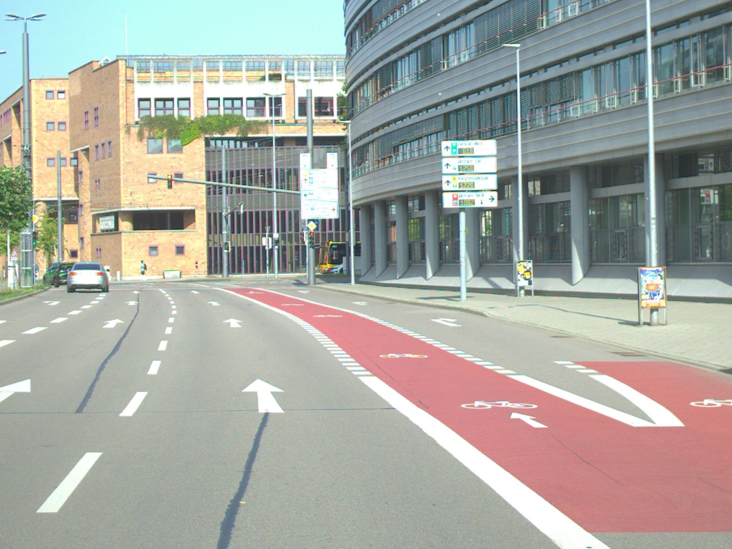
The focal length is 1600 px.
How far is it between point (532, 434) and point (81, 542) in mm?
6145

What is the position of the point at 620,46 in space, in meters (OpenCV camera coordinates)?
(7.84, -6.97, 49.32)

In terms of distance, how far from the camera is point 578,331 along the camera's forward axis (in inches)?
1329

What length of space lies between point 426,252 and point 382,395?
58.7m

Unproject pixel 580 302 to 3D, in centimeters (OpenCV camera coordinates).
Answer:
(609, 79, 4557)

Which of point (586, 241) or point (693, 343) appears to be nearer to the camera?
point (693, 343)

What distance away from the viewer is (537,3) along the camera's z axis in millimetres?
56178

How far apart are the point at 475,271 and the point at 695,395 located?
158ft

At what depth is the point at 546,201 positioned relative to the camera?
5871 cm

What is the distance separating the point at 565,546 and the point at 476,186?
44.8 metres

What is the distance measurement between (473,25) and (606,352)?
3828 cm

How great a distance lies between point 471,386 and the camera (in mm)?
19708

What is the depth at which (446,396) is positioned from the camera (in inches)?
723

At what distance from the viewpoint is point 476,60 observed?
63795 millimetres

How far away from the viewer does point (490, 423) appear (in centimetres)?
1507

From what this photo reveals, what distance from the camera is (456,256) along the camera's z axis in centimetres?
7115

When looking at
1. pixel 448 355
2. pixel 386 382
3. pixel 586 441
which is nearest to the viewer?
pixel 586 441

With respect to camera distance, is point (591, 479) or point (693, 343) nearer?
point (591, 479)

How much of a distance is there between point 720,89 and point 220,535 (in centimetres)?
3557

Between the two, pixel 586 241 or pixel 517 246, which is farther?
pixel 517 246

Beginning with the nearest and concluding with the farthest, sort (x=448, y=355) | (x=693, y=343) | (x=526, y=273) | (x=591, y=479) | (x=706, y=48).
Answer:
(x=591, y=479) < (x=448, y=355) < (x=693, y=343) < (x=706, y=48) < (x=526, y=273)

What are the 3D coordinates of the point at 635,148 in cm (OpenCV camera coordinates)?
(809, -375, 4800)

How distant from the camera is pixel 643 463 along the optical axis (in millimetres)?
12093
